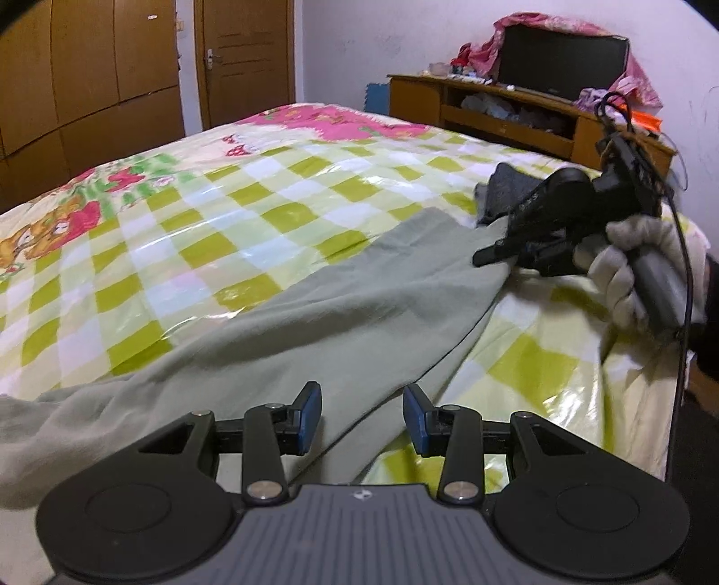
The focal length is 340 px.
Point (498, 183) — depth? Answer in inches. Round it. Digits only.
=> 16
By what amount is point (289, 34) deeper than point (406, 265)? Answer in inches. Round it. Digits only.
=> 75
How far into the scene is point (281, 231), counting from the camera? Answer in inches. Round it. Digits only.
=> 15
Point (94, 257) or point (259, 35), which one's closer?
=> point (94, 257)
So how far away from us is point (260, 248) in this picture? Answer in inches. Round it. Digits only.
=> 13
